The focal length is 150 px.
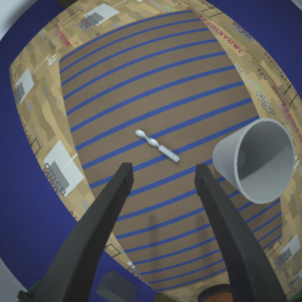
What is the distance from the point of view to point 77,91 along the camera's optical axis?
0.229m

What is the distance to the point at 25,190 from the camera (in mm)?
1205

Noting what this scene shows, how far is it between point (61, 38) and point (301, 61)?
2438 millimetres

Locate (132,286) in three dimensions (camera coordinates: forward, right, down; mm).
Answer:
(1072, -227, 1415)

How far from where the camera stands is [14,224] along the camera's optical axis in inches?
49.54

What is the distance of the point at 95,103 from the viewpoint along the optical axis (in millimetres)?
225

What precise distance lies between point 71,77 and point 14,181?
75.23 inches

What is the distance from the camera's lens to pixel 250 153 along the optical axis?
186 millimetres

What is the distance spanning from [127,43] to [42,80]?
20.6cm

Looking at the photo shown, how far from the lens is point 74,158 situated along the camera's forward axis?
0.762ft

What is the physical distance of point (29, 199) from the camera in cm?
120.2

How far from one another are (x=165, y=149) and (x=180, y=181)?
54 millimetres

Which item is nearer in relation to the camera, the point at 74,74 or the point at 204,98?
the point at 204,98

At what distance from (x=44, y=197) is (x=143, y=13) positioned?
1.633m

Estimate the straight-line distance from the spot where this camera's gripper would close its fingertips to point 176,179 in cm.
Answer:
8.8

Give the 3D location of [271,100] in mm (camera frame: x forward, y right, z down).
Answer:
(199, 229, -98)

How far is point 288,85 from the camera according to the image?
19.3cm

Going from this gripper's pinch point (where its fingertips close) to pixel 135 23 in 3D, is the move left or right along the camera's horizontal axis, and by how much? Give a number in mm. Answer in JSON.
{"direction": "left", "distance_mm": 52}

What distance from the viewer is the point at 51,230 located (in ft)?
3.859

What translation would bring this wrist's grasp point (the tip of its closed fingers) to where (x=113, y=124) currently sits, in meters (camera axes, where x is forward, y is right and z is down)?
(0.089, -0.071, -0.062)

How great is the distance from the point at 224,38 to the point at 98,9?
0.313 meters

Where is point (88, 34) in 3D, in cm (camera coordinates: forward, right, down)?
(23.1, -14.5, -25.6)

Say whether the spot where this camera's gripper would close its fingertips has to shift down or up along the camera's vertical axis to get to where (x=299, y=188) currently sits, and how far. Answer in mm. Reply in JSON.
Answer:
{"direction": "down", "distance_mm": 63}
